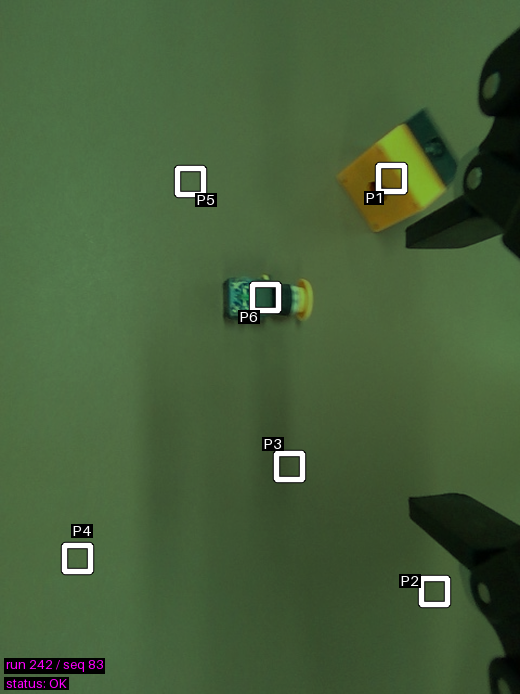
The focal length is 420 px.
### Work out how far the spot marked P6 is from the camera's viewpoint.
372 millimetres.

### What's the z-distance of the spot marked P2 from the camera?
453 millimetres.

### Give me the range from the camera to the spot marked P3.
400 millimetres.

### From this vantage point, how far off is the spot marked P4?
337 millimetres.

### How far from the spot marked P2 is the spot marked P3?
229 millimetres.

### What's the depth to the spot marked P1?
373 millimetres.

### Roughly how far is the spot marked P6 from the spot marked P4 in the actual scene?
266 millimetres.

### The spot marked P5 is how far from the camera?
375 millimetres.

